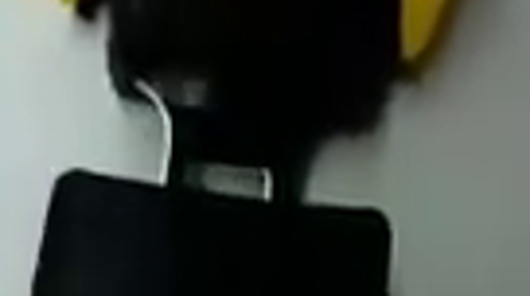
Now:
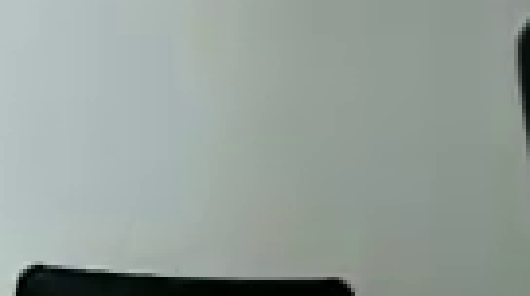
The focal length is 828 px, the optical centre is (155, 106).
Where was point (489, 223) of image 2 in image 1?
[519, 219]
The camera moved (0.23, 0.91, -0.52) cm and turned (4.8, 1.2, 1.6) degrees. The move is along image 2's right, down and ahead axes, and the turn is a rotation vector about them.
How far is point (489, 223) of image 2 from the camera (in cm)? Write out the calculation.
In image 1: (519, 219)
Lens distortion: too large to triangulate
Estimated depth ≈ 15.2 cm
